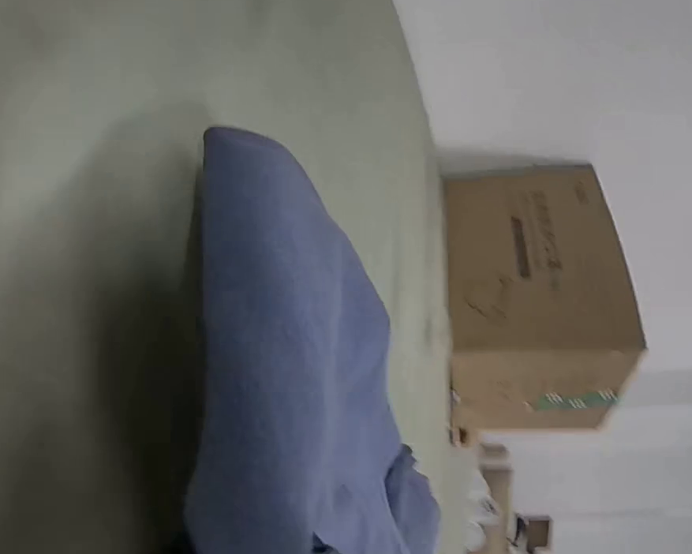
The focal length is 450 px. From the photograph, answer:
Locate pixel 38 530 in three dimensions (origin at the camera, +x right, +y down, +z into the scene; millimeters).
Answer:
(-66, 55, 70)

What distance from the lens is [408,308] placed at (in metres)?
0.495

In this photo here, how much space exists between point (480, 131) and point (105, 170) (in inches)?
50.67

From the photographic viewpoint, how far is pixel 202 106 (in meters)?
0.144

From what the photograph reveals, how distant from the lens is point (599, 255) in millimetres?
1091

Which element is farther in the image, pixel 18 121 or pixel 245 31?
pixel 245 31

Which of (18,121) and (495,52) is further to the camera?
(495,52)

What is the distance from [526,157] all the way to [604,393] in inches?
27.54

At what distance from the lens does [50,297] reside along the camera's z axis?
3.28 inches

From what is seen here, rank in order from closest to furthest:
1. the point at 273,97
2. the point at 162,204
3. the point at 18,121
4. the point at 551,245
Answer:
the point at 18,121 < the point at 162,204 < the point at 273,97 < the point at 551,245

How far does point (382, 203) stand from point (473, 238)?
88.0 cm

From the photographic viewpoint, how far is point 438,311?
2.710 feet

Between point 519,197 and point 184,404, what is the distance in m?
1.309

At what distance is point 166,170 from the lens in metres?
0.125

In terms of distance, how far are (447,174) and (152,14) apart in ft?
4.414

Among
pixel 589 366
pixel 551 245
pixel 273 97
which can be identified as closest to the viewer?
pixel 273 97

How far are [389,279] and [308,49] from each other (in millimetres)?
212

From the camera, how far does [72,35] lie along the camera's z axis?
89 mm

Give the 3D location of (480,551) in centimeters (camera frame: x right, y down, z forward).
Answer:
(63.7, 113.6, 165.9)

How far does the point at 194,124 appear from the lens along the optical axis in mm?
140

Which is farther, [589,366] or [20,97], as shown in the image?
[589,366]

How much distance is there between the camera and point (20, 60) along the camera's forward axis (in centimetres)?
7.4

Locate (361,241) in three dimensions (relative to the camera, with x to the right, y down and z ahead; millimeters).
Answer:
(12, -25, 326)
